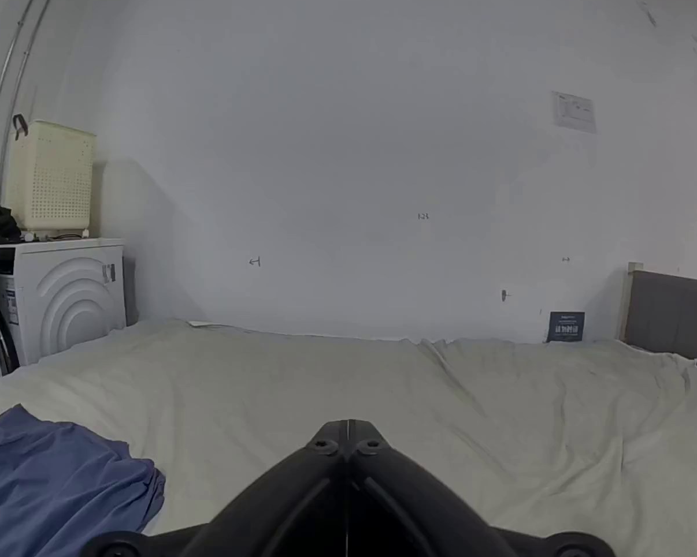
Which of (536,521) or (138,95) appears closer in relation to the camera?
(536,521)

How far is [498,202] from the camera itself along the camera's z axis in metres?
1.16

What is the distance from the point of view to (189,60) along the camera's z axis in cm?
121.4

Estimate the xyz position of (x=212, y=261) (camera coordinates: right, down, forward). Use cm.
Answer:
(-56.4, -7.0, 129.7)

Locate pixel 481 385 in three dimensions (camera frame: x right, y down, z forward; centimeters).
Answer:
(33.2, 26.7, 75.1)

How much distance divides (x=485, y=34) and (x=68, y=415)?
6.019 feet

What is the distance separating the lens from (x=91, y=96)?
1.29m

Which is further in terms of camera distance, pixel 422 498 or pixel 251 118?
pixel 251 118

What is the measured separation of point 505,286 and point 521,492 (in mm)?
925

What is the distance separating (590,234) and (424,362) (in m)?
0.92

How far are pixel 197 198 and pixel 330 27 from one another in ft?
3.08

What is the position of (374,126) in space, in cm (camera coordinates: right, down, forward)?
(10.2, -58.3, 117.5)

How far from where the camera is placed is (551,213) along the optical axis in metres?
1.14

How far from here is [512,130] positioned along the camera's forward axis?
43.93 inches

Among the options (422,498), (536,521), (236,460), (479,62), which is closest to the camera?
(422,498)

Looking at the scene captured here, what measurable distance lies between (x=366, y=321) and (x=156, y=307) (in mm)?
958

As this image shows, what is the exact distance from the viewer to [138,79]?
125.0 centimetres

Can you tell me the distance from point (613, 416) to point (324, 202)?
113.5 cm

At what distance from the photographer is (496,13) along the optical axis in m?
1.05

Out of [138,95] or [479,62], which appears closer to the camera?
[479,62]

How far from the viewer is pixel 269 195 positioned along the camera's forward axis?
124.5 centimetres

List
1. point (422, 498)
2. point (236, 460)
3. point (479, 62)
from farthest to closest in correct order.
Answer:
1. point (479, 62)
2. point (236, 460)
3. point (422, 498)

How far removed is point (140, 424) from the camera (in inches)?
19.31
